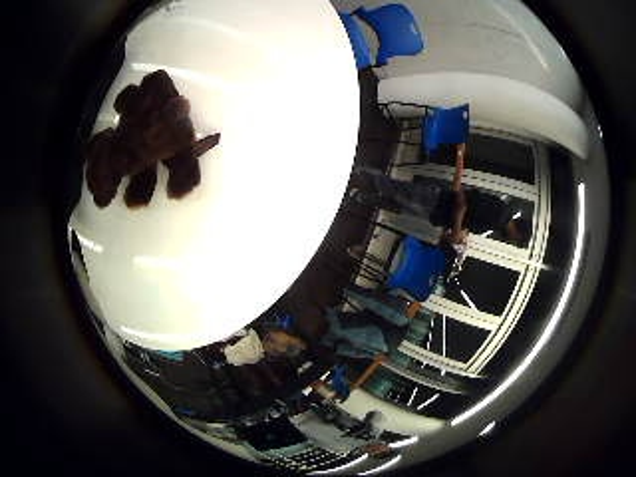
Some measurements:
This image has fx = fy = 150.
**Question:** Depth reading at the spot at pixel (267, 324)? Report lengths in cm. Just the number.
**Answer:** 90

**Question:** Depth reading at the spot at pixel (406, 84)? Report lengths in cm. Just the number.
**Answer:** 139

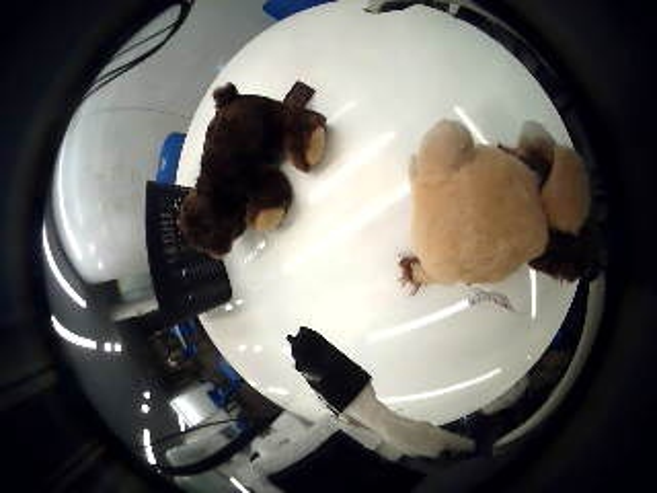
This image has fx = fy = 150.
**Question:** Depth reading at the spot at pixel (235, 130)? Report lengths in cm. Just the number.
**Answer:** 11

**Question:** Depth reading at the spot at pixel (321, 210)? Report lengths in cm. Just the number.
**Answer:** 15

